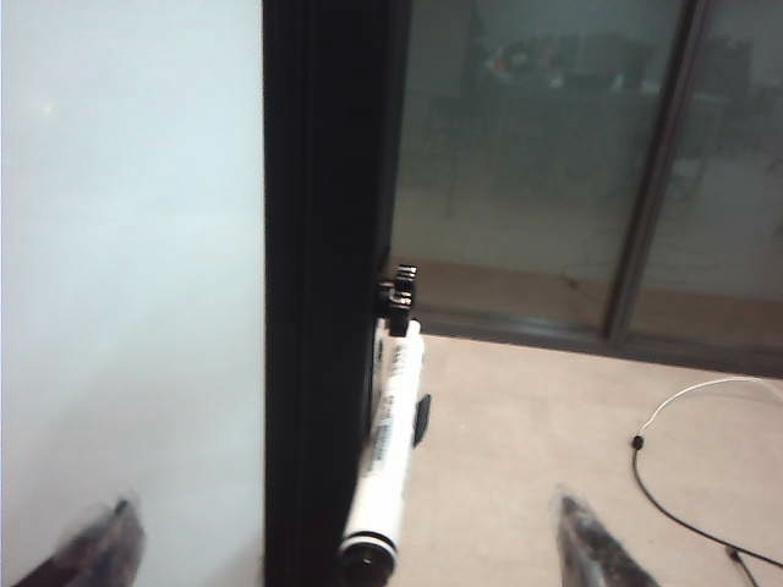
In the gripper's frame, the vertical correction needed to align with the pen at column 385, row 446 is 2.1 inches down.
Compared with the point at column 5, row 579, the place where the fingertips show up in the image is higher.
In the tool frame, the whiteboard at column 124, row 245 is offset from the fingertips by 3.2 inches to the left, 0.0 inches up and 3.8 inches forward.
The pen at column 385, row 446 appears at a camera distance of 7.0 inches.
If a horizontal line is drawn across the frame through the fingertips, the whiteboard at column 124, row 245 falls above it.
